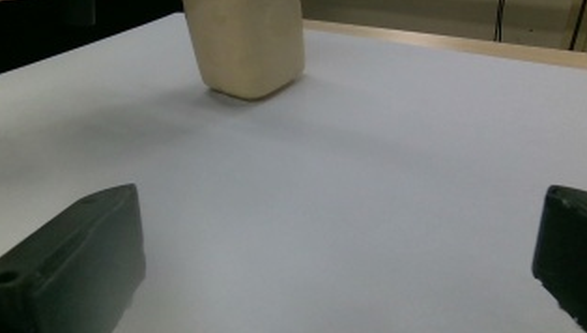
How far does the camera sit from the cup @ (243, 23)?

about 0.318 metres

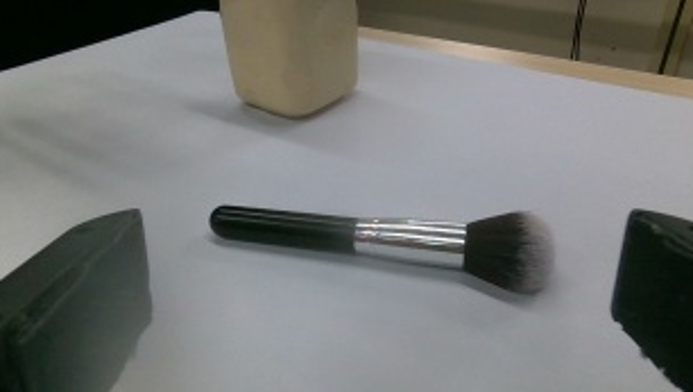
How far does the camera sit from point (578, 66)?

about 0.485 metres

